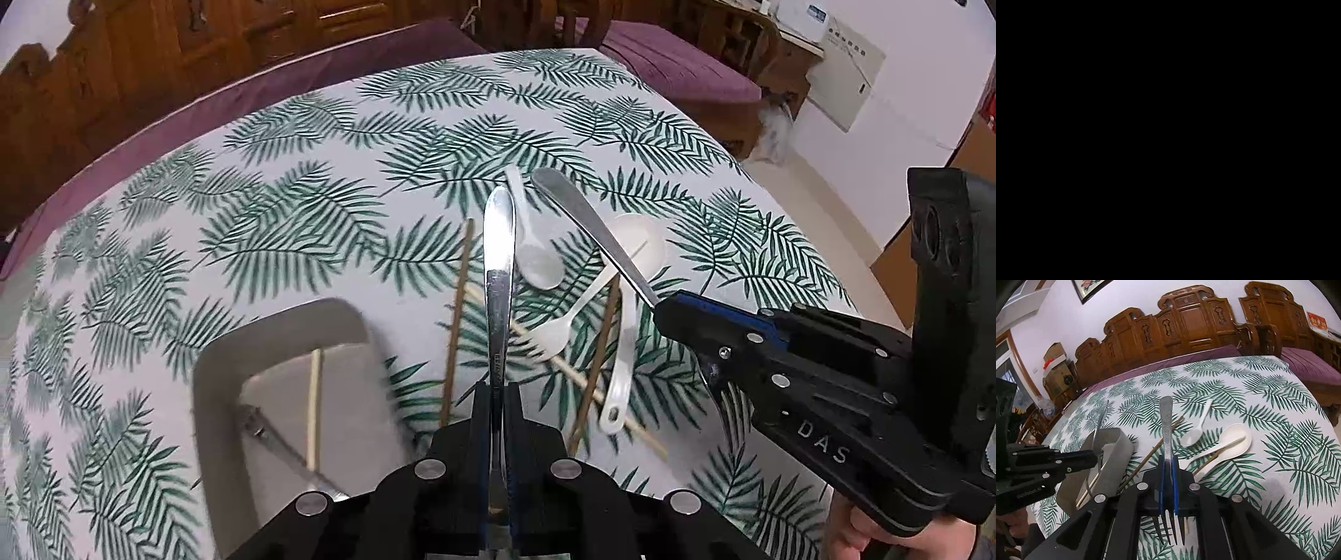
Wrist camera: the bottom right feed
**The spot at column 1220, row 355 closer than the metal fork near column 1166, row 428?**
no

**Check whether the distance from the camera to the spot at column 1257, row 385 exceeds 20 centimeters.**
yes

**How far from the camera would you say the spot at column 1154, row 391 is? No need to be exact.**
about 46 centimeters

